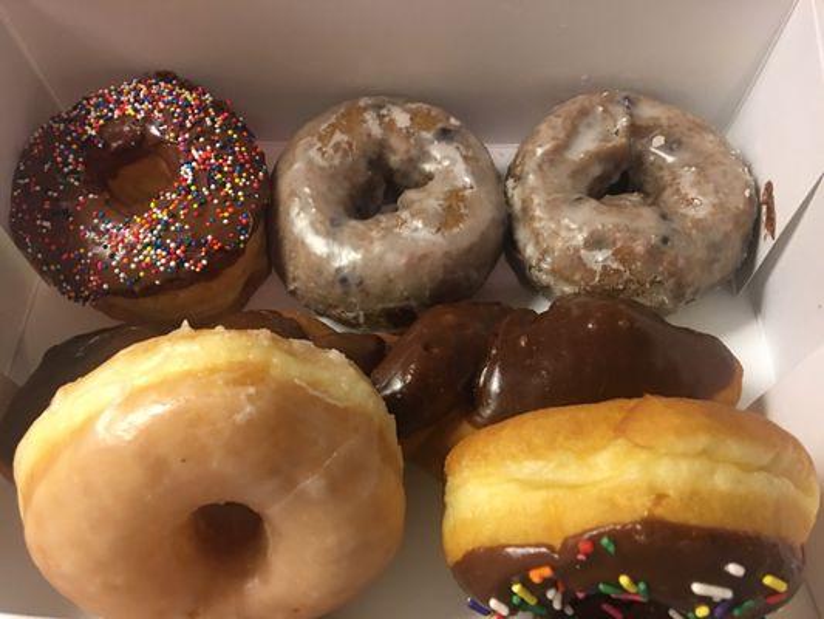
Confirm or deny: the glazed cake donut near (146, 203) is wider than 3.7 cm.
yes

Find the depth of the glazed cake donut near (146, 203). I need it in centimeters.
51 cm from the camera.

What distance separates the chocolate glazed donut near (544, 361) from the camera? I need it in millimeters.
Approximately 428 mm.

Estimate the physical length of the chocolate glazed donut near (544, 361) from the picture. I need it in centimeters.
Maybe 11 cm.

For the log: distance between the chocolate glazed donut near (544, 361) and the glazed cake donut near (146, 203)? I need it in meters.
About 0.17 m, straight-line.

